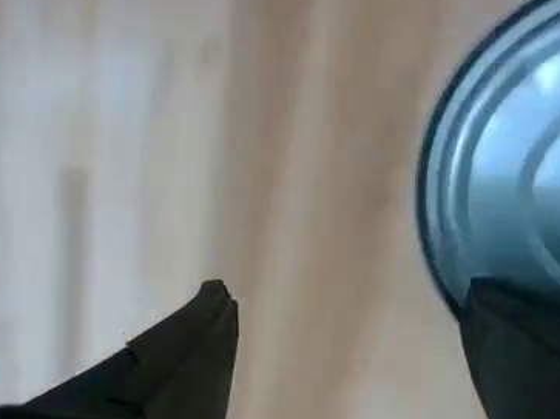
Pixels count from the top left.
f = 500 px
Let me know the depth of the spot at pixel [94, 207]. 0.259m
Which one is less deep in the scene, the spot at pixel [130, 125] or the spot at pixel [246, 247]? the spot at pixel [246, 247]
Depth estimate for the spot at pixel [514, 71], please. 0.114m
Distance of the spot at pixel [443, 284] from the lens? 0.139m
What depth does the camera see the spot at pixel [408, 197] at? 0.148m
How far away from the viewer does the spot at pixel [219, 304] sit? 0.093m
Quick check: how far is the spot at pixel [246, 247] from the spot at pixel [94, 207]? 0.106m
